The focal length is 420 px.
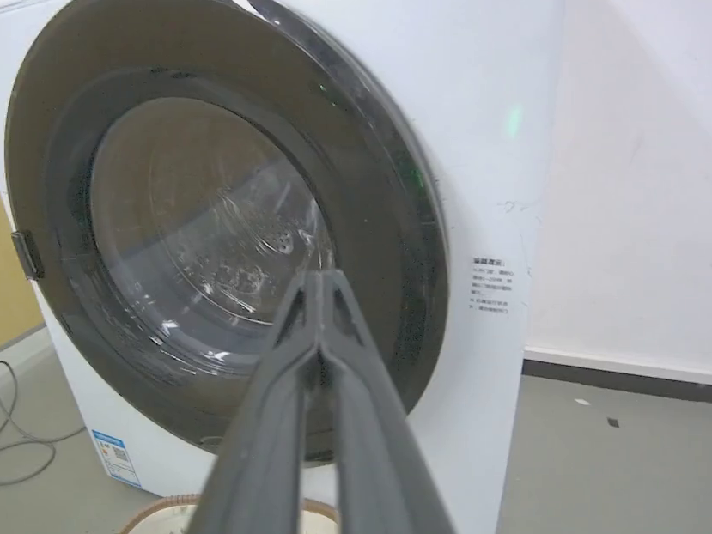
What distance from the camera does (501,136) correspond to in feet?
0.977

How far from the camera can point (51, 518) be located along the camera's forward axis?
659mm

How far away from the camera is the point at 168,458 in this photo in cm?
60.4

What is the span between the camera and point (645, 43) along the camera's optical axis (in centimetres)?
66.4

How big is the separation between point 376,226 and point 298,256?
0.140m

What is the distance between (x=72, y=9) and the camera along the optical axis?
308mm

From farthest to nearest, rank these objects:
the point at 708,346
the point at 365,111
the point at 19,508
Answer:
the point at 708,346, the point at 19,508, the point at 365,111

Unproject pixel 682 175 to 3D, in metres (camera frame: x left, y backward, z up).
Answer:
(-0.537, -0.730, 0.151)

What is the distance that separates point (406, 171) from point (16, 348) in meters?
1.241

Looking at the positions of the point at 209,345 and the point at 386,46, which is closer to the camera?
the point at 386,46

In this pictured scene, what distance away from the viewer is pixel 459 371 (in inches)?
15.32

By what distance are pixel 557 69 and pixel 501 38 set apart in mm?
41

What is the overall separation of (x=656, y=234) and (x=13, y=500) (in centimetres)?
124.6

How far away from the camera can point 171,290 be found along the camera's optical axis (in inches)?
20.54

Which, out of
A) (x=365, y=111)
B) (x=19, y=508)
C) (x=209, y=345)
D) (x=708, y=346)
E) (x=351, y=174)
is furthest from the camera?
(x=708, y=346)

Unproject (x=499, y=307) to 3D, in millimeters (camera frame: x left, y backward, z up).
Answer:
(-115, -353, -33)

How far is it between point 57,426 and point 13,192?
66.4 centimetres

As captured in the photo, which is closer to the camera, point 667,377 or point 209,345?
point 209,345

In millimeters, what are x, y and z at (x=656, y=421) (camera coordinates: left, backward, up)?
(-567, -841, -292)

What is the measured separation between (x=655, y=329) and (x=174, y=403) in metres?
0.866

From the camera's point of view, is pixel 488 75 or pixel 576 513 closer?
pixel 488 75

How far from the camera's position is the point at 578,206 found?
0.791 meters

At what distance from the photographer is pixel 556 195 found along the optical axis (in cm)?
79.2
